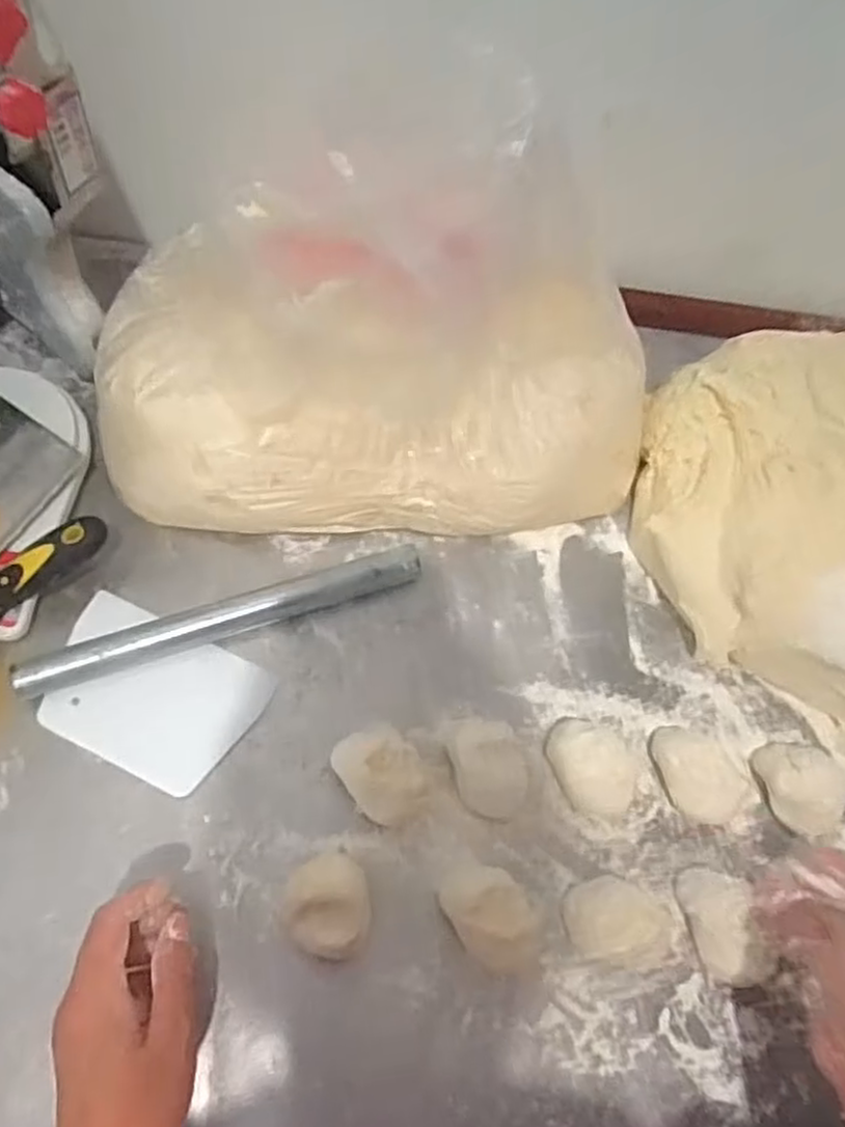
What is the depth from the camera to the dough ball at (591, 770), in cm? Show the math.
Edge pixels: (591, 722), (591, 818)
Real size across the line of sight ~ 6.5 cm
Apparent size = 818 - 722 = 96 px
Focal length ~ 750 px
Depth = focal length * real size / apparent size = 750 * 6.5 / 96 = 50.8 cm
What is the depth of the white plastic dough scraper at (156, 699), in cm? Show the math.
Edge pixels: (70, 632), (254, 724)
Real size across the line of sight ~ 14.4 cm
Apparent size = sqrt((254 - 70)**2 + (724 - 632)**2) = 206 px
Depth = focal length * real size / apparent size = 750 * 14.4 / 206 = 52.4 cm
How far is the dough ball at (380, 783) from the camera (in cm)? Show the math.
Edge pixels: (355, 732), (410, 818)
Real size across the line of sight ~ 6.7 cm
Apparent size = sqrt((410 - 355)**2 + (818 - 732)**2) = 102 px
Depth = focal length * real size / apparent size = 750 * 6.7 / 102 = 49.3 cm
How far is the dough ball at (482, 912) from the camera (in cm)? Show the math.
Edge pixels: (490, 866), (490, 970)
Real size across the line of sight ~ 6.4 cm
Apparent size = 970 - 866 = 104 px
Depth = focal length * real size / apparent size = 750 * 6.4 / 104 = 46.2 cm
